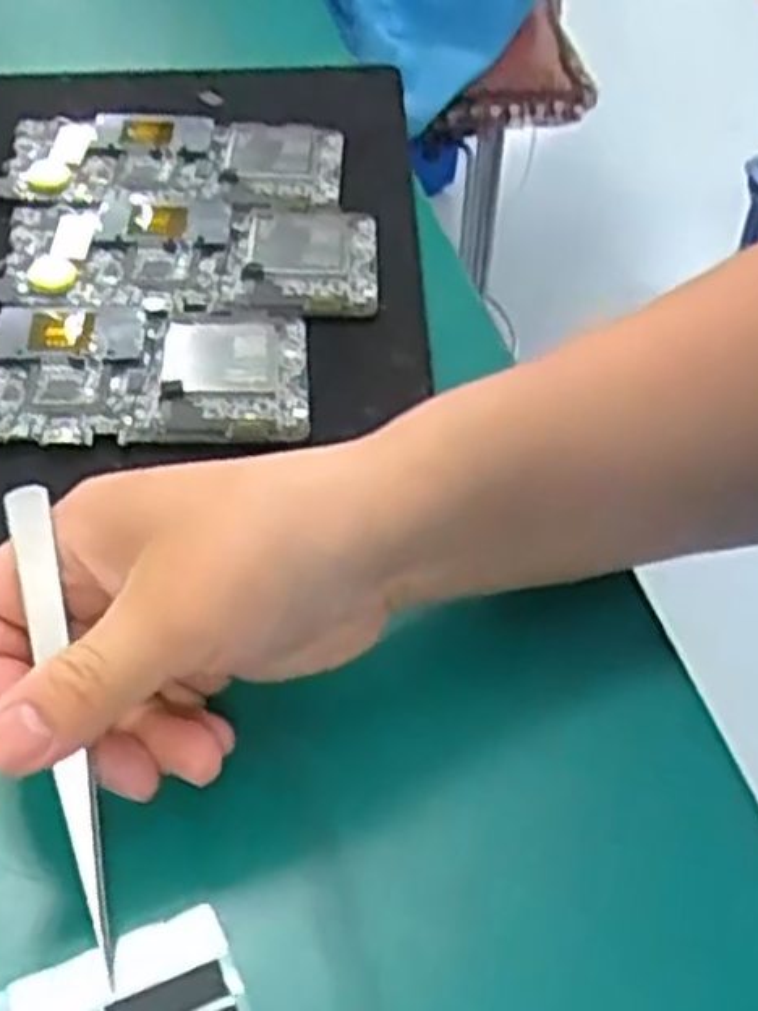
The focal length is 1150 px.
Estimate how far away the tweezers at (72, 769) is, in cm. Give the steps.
Edges: (27, 485), (107, 981)
Actual size across the view ≈ 12.5 cm
Size in pixels = √((107 − 27)² + (981 − 485)²) = 502 px
Depth = focal length × actual size / size in pixels = 1150 × 12.5 / 502 = 28.6 cm
